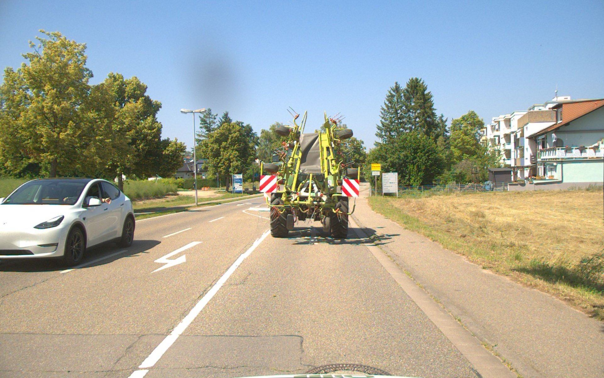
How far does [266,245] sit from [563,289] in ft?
24.6

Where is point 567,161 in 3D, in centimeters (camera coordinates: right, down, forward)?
(2442, -220, 4768)

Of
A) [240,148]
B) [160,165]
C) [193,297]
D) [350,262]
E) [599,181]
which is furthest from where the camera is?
[240,148]

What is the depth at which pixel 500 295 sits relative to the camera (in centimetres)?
695

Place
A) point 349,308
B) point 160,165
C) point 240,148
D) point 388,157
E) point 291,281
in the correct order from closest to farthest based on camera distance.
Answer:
point 349,308 < point 291,281 < point 160,165 < point 388,157 < point 240,148

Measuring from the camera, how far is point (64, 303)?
262 inches

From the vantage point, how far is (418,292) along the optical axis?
7.53 meters

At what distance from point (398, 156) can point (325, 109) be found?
4098cm

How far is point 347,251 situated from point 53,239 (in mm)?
6270

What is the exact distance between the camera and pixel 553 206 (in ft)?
109

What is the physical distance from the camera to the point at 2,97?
24134mm

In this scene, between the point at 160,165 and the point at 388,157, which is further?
the point at 388,157

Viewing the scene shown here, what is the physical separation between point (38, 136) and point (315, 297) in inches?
823

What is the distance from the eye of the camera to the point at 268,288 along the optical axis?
7.67 metres

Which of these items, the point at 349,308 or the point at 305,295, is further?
the point at 305,295

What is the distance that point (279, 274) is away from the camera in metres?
8.90

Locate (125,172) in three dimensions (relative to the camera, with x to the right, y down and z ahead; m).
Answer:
(-11.70, -0.83, 32.64)

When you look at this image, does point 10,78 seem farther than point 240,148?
No

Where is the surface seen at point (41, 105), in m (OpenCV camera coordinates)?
(-11.60, -3.35, 22.23)

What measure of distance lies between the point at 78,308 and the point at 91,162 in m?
19.2

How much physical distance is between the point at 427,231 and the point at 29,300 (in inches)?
482

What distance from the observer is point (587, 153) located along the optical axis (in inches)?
1862

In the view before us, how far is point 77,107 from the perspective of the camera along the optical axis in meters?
25.3
